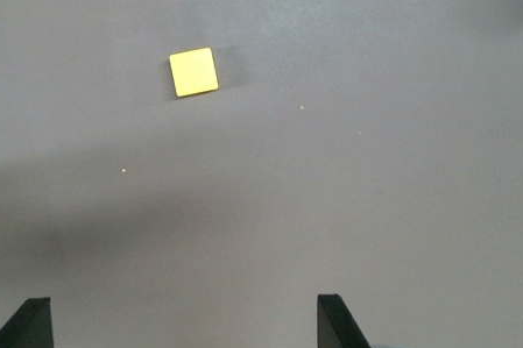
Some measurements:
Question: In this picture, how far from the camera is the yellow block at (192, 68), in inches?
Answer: 21

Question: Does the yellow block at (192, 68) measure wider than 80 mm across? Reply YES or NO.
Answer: NO

